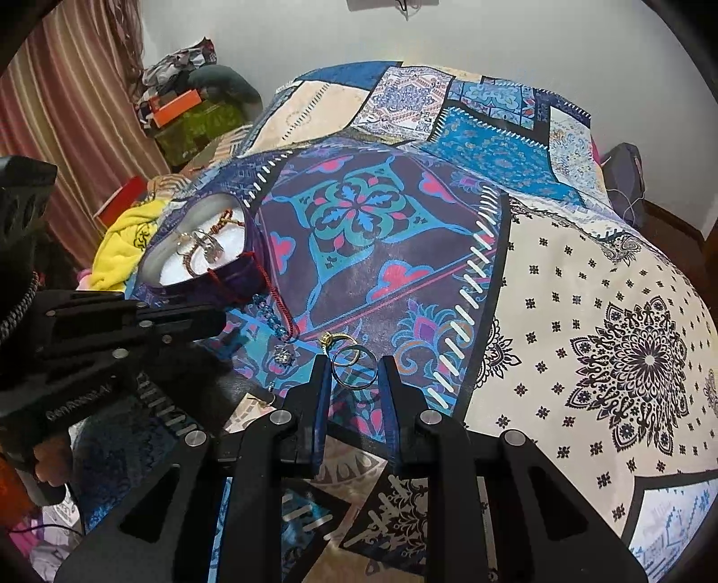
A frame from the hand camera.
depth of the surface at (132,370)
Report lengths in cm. 8 cm
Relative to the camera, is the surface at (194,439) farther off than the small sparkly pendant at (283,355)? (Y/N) N
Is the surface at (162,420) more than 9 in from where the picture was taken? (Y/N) N
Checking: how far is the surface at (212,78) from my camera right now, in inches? 41 in
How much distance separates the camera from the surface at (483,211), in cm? 17 cm
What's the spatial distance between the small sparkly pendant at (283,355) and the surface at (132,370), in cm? 9 cm
